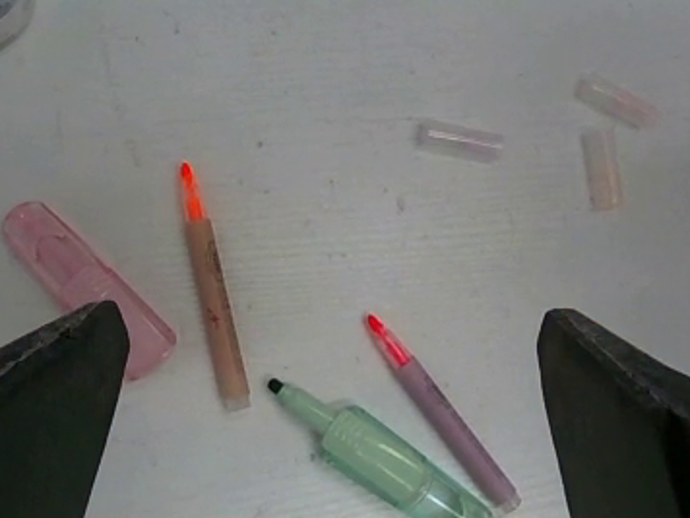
How far off is the green marker located at (380, 449) from the hand's fingertips? Tell me briefly. Roughly 18.4 centimeters.
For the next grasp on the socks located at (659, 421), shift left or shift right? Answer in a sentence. I can't see the socks here.
Give a pixel on a red-tipped pen, and its distance along the optical axis in centimeters. (442, 412), 33.2 centimeters
